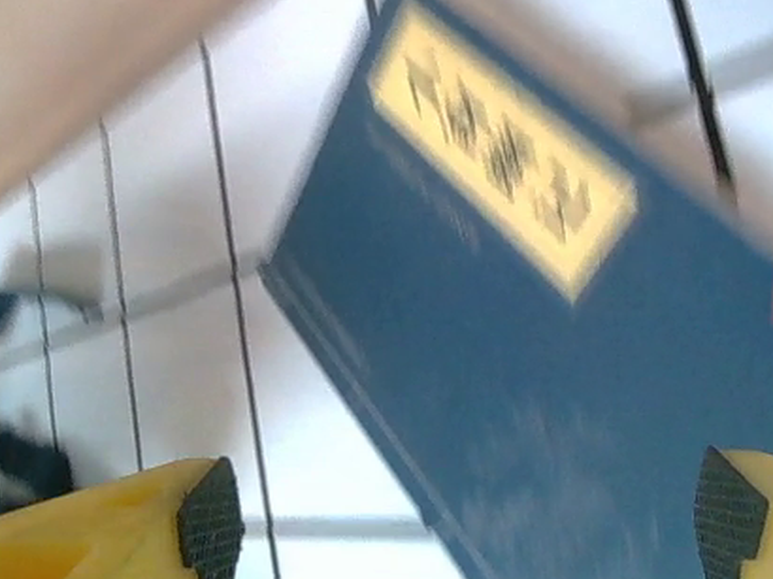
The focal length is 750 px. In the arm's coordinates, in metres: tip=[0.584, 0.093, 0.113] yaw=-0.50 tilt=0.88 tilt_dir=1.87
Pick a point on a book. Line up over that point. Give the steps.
Book: at (540, 325)
Going straight down, the gripper lands at: (732, 408)
Offset right in the picture ≈ -0.048 m
Offset up in the picture ≈ 0.017 m
Picture right, in the arm's axes = (cos(yaw), sin(yaw)) = (cos(-0.50), sin(-0.50)) = (0.878, -0.479)
Picture up, in the arm's axes = (-sin(yaw), cos(yaw)) = (0.479, 0.878)
Move = offset right × picture right + offset up × picture up = -0.048 × (0.878, -0.479) + 0.017 × (0.479, 0.878) = (-0.034, 0.038) m
Target = tip + move = (0.584, 0.093) + (-0.034, 0.038) = (0.550, 0.131) m
Distance to move = √((-0.034)² + 0.038²) = 0.051 m
Lined up before moving (within 0.02 m)? 0.051 ≥ 0.02, so no
